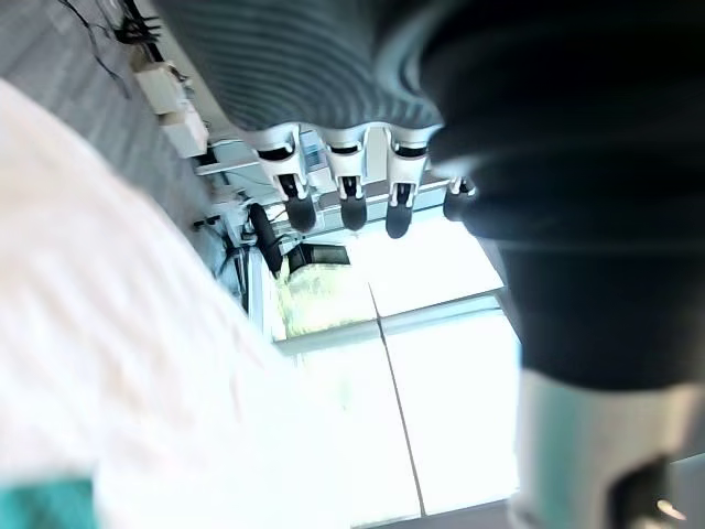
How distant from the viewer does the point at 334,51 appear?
69 mm

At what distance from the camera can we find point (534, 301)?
0.06 meters

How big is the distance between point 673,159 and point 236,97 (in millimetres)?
88

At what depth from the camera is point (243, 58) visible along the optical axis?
0.07m

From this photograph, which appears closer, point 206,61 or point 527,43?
point 527,43

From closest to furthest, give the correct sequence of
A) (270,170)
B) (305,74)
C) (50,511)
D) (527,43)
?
(527,43) < (305,74) < (270,170) < (50,511)

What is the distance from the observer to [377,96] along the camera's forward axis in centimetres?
7.7

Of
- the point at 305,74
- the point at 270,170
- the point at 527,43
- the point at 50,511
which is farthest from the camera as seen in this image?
the point at 50,511

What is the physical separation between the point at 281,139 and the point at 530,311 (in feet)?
0.28

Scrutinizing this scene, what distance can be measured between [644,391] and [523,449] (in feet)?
0.08

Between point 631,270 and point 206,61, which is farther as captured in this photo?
point 206,61

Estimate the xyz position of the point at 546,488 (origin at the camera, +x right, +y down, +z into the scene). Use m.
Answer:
(0.036, 0.041, 0.065)

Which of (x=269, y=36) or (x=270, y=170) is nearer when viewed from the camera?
(x=269, y=36)

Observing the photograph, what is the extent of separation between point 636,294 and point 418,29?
2.22 inches

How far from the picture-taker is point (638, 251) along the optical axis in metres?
0.05

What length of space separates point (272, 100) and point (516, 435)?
0.10m

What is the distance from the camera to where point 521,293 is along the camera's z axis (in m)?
0.06

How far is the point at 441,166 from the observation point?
0.217 ft

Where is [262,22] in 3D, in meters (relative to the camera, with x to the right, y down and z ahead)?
(-0.020, -0.050, 0.066)

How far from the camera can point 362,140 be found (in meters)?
0.12

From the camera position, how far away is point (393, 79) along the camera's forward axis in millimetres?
68

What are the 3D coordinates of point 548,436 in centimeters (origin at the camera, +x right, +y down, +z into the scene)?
(3.5, 3.1, 6.3)

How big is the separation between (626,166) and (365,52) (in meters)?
0.05
